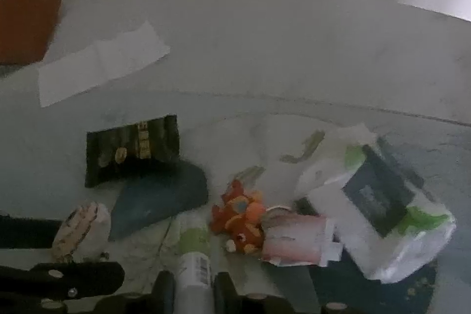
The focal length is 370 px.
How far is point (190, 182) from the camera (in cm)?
28.9
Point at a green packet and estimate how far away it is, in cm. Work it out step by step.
Location: (141, 148)
Endpoints: (86, 160), (179, 140)
Size in pixels = √((179 − 86)² + (160 − 140)²) = 95 px
Actual size ≈ 7.9 cm
Depth = focal length × actual size ÷ size in pixels = 370 × 7.9 ÷ 95 = 30.8 cm
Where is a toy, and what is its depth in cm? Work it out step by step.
Location: (242, 212)
Endpoints: (212, 213), (260, 219)
Size in pixels = √((260 − 212)² + (219 − 213)²) = 48 px
Actual size ≈ 3.4 cm
Depth = focal length × actual size ÷ size in pixels = 370 × 3.4 ÷ 48 = 26.2 cm
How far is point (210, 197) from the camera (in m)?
0.276
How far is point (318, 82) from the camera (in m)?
0.346
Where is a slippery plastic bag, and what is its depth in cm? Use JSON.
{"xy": [392, 226], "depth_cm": 20.2}
